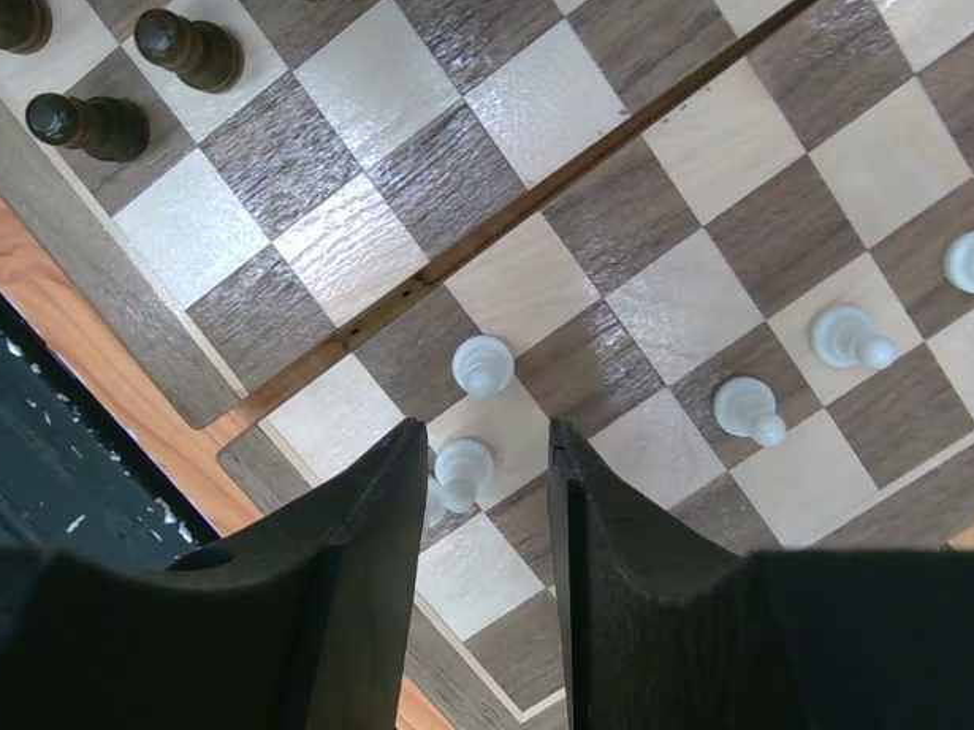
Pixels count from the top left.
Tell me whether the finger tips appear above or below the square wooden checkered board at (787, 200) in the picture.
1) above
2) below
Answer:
2
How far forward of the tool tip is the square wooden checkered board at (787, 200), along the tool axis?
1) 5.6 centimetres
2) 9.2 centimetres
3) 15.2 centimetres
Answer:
1
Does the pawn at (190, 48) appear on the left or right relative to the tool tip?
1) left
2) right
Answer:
1
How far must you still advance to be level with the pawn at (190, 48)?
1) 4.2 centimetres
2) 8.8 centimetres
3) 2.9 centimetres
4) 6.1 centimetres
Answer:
4
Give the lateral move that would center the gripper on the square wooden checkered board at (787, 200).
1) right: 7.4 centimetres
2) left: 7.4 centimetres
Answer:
1
